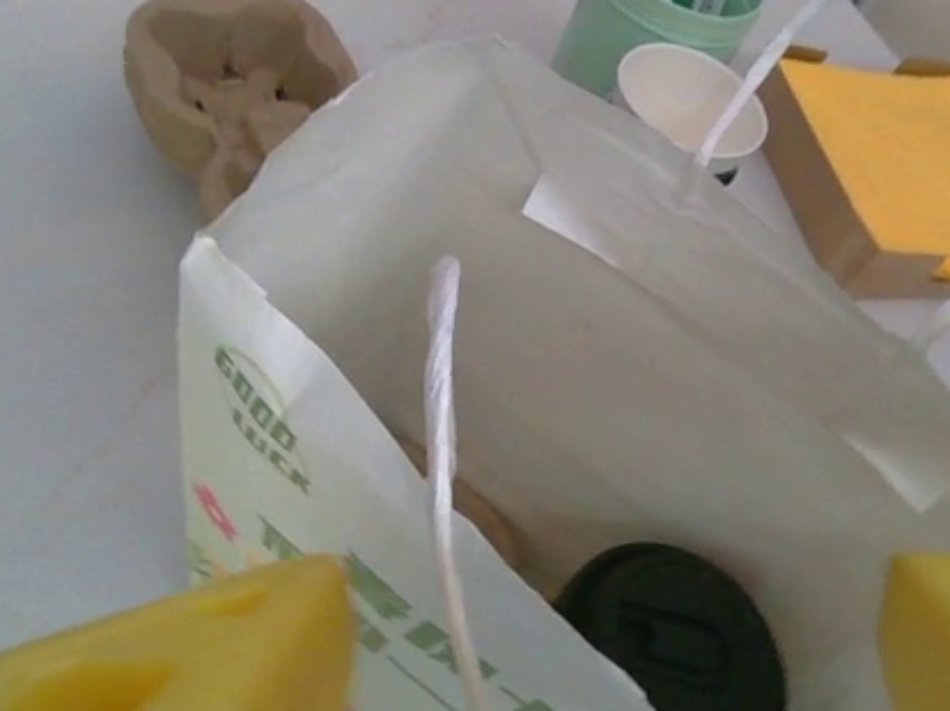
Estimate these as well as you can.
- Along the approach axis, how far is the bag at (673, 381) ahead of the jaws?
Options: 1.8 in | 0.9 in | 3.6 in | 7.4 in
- 7.4 in
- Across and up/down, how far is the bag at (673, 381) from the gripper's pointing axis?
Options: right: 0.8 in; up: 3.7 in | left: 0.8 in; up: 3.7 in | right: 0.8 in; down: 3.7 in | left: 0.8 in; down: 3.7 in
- right: 0.8 in; down: 3.7 in
